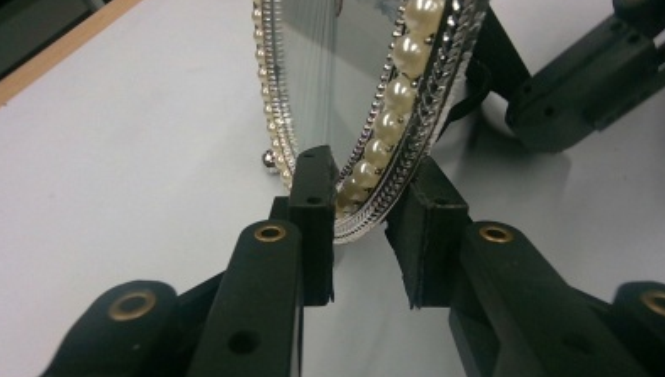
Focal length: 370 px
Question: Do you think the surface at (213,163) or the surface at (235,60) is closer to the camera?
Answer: The surface at (213,163).

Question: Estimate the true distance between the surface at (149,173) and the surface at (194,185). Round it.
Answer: 0.03 metres.

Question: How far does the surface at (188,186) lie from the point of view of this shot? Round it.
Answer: 0.19 metres.

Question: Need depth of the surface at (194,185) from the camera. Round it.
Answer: 0.19 metres.

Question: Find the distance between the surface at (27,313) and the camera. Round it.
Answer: 0.16 metres.

